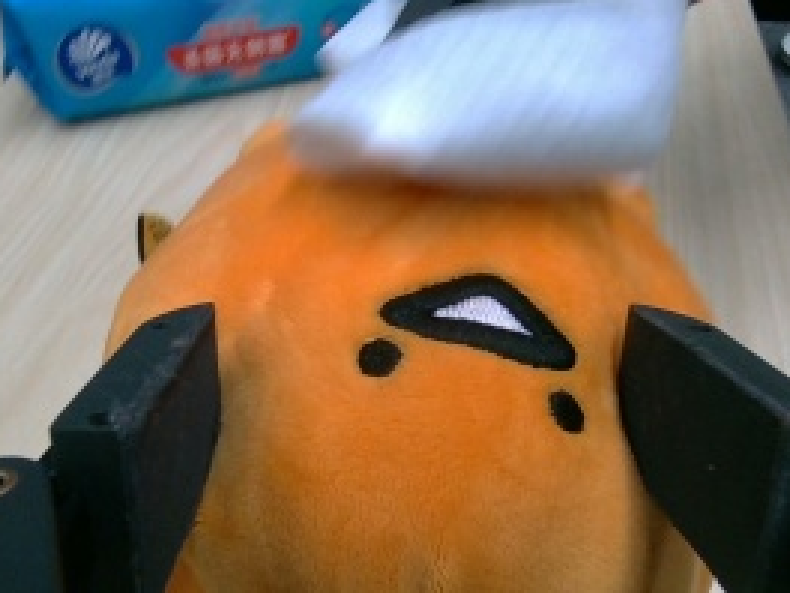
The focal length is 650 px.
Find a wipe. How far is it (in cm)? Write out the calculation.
Position in the image: (507, 82)
Edges: (299, 155), (681, 54)
Span in the image = √((681 − 299)² + (155 − 54)²) = 395 px
Actual span ≈ 5.9 cm
Depth = focal length × actual span / span in the image = 650 × 5.9 / 395 = 9.7 cm
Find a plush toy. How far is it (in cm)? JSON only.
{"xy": [432, 441], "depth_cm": 8.0}
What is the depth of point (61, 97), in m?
0.295
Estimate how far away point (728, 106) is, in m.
0.277
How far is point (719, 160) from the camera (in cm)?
25.4
